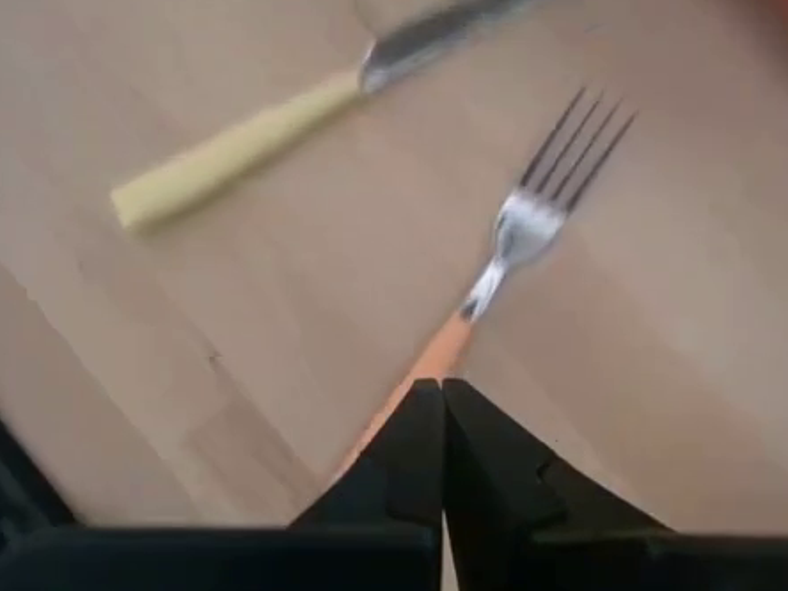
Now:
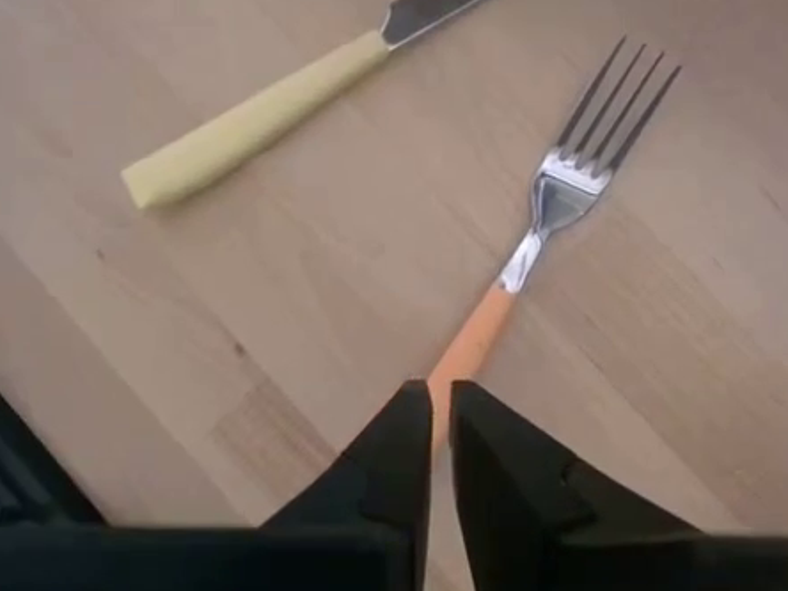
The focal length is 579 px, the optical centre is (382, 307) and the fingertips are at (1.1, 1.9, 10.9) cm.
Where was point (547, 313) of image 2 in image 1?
[503, 339]
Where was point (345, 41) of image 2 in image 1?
[330, 76]
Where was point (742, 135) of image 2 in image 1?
[686, 182]
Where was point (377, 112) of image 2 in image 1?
[356, 147]
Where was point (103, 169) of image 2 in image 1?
[93, 188]
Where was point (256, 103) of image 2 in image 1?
[244, 132]
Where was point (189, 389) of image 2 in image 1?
[165, 397]
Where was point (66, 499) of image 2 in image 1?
[45, 501]
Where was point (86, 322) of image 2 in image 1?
[68, 332]
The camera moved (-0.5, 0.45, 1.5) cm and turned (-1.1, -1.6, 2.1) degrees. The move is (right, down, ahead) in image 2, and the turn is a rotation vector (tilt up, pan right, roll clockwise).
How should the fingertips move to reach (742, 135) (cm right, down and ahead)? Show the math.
Match in image 1: (686, 182)
Lens distortion: small
Without the rotation = (686, 182) rotated by (1.1, 1.6, -2.1) degrees = (703, 157)
Parallax in x = 703 - 742 = -39 px
Pixels from centre = 703 - 382 = 321 px
Depth = (focal length * move right - pixels from centre * move ahead) / parallax = (579 * (-0.5) - 321 * 1.5) / (-39) = (-289.5 - 481.5) / (-39) = -771 / (-39) = 19.8 cm
Right of the camera ~ 12.5 cm
Down from the camera ~ -5.9 cm
From the fingertips = (right, down, depth) - fingertips = (12.5, -5.9, 19.8) - (1.1, 1.9, 10.9) = (11.4, -7.8, 8.9) cm
Between the fingers? no
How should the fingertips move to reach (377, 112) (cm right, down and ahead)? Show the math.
Match in image 1: (356, 147)
Lens distortion: small
Without the rotation = (356, 147) rotated by (1.1, 1.6, -2.1) degrees = (366, 136)
Parallax in y = 136 - 112 = 24 px
Pixels from centre = 136 - 307 = -171 px
Depth = (focal length * move down - pixels from centre * move ahead) / parallax = (579 * 0.45 - (-171) * 1.5) / 24 = (260.55 - (-256.5)) / 24 = 517.05 / 24 = 21.5 cm
Right of the camera = (x - centre x) * depth / focal length = (377 - 382) * 21.5 / 579 = -0.2 cm
Down from the camera = (y - centre y) * depth / focal length = (112 - 307) * 21.5 / 579 = -7.2 cm
From the fingertips = (right, down, depth) - fingertips = (-0.2, -7.2, 21.5) - (1.1, 1.9, 10.9) = (-1.3, -9.1, 10.6) cm
Between the fingers? no
